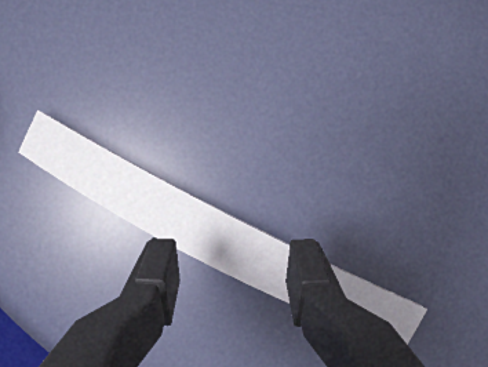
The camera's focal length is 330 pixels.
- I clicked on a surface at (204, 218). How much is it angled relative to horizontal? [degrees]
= 0
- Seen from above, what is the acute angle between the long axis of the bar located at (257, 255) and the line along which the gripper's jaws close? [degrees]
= 27
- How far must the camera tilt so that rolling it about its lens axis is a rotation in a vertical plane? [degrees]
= 88
